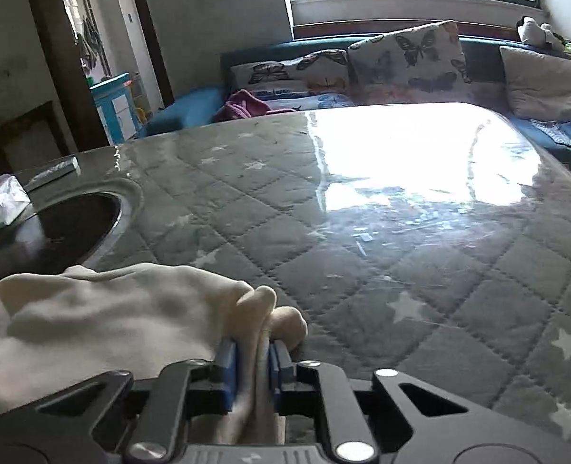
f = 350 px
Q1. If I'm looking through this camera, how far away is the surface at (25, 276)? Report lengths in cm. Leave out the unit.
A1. 20.8

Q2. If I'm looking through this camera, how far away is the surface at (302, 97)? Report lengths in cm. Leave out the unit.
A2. 159.2

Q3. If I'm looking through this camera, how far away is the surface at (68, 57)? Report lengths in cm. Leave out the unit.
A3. 193.5

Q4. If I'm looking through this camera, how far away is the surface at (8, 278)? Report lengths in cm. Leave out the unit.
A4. 21.0

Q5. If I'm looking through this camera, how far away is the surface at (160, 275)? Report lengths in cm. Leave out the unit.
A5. 18.9

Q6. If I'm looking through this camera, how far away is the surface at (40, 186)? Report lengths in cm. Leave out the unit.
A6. 51.7

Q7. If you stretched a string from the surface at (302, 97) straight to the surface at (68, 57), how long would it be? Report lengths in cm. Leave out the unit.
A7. 174.0

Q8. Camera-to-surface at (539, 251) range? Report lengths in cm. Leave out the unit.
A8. 20.2

